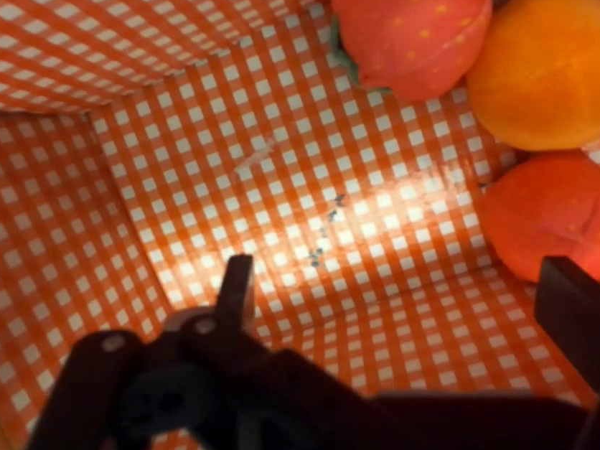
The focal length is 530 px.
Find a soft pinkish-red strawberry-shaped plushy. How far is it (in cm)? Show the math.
Position in the image: (410, 25)
Edges: (337, 28), (490, 19)
Size in the image = √((490 − 337)² + (28 − 19)²) = 153 px
Real size ≈ 5.2 cm
Depth = focal length × real size ÷ size in the image = 530 × 5.2 ÷ 153 = 18.0 cm
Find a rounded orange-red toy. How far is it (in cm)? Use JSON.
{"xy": [555, 212], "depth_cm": 20.3}
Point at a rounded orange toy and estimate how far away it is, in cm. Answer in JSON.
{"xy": [562, 65], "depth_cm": 16.7}
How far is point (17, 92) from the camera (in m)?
0.19
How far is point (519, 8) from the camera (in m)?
0.18
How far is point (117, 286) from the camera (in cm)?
23.6
